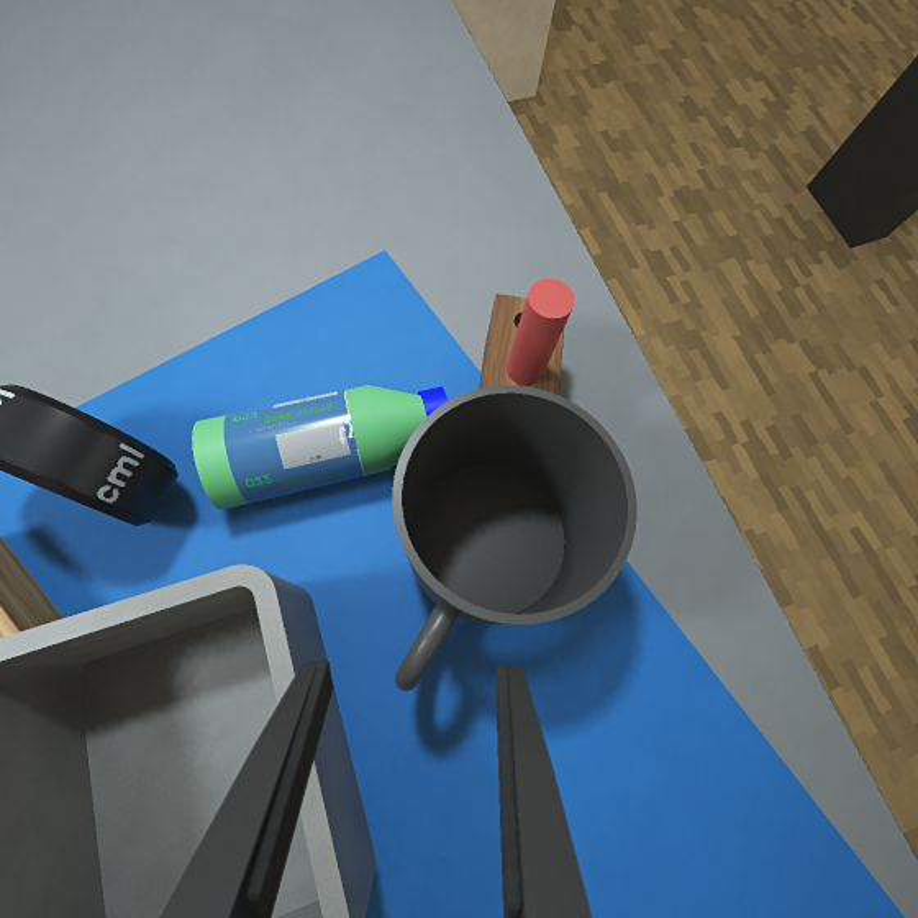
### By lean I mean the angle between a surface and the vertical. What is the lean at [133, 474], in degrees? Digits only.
23

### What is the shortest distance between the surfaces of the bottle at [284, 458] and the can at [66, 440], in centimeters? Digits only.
1.4

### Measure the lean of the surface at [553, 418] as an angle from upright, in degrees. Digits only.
2

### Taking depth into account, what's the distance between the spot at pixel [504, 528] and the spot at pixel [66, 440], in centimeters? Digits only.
21.0

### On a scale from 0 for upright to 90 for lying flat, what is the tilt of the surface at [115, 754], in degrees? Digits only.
90

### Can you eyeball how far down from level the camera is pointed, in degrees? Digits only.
71

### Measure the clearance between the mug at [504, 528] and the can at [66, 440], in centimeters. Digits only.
11.6

